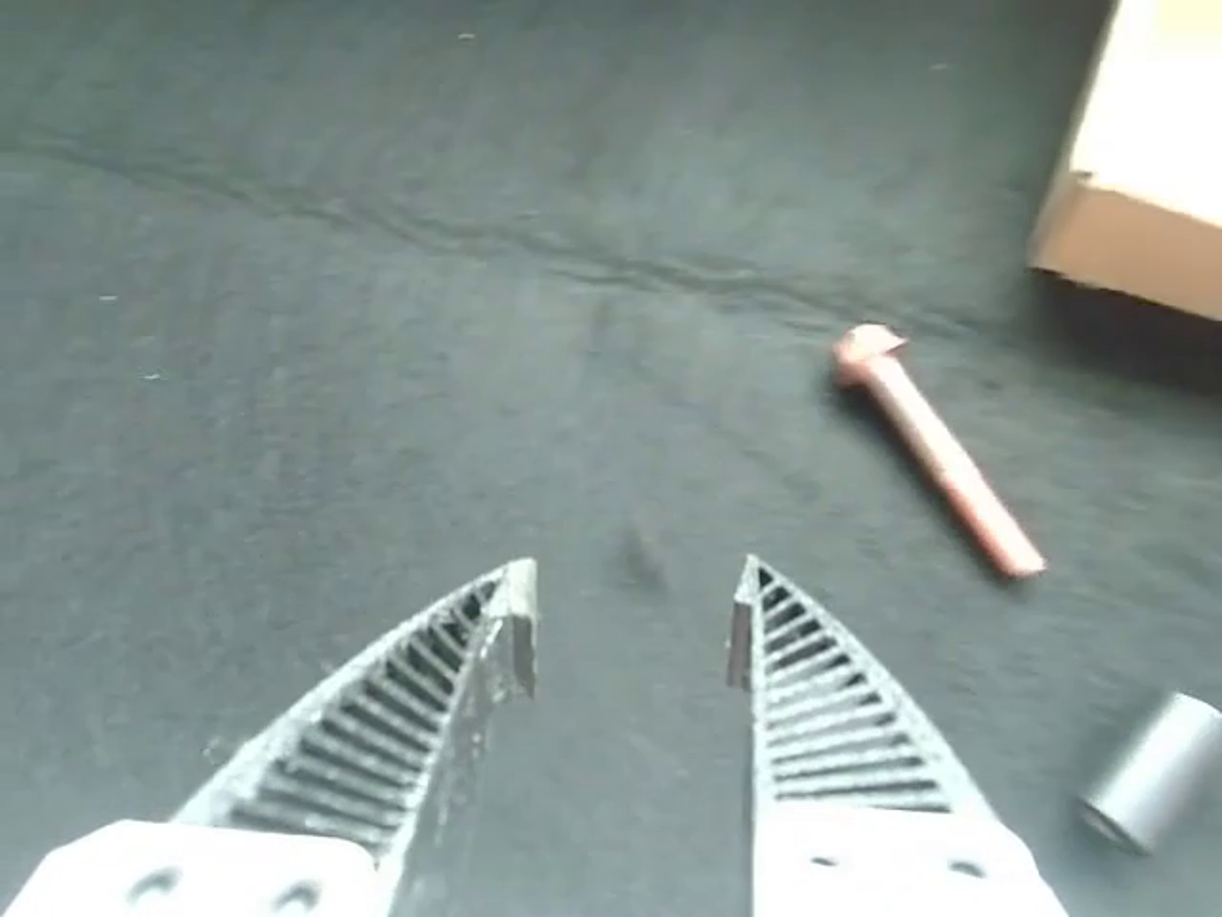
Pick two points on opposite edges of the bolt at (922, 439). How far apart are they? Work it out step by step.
Physical span ≈ 7.3 cm
Edge pixels: (853, 329), (1007, 575)
Span in the image = √((1007 − 853)² + (575 − 329)²) = 290 px
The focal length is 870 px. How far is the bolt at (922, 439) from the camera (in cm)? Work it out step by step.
Depth = focal length × physical span / span in the image = 870 × 7.3 / 290 = 21.9 cm
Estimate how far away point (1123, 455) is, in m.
0.227
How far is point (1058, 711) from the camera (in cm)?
20.7
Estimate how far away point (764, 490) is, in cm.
22.1
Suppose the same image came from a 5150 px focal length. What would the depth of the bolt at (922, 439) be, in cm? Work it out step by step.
Depth = focal length × physical span / span in the image = 5150 × 7.3 / 290 = 129.6 cm
